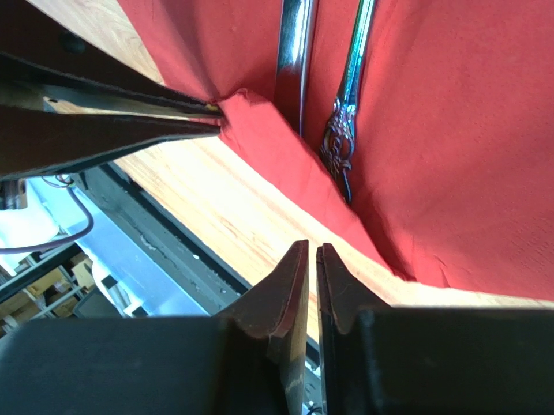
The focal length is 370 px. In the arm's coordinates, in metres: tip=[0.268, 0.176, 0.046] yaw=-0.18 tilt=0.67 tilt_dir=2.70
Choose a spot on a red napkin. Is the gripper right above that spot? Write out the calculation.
Red napkin: pixel (498, 174)
Going straight down, the gripper lands at: (351, 210)
Error right in the image ≈ 0.051 m
Error up in the image ≈ 0.039 m
Image right, in the arm's axes = (cos(yaw), sin(yaw)) = (cos(-0.18), sin(-0.18)) = (0.984, -0.179)
Image up, in the arm's axes = (-sin(yaw), cos(yaw)) = (0.179, 0.984)
Move = error right × image right + error up × image up = 0.051 × (0.984, -0.179) + 0.039 × (0.179, 0.984) = (0.057, 0.029) m
New position = tip + move = (0.268, 0.176) + (0.057, 0.029) = (0.325, 0.205) m
Distance to move = √(0.057² + 0.029²) = 0.064 m
Lined up (within 0.02 m)? 0.064 ≥ 0.02, so no
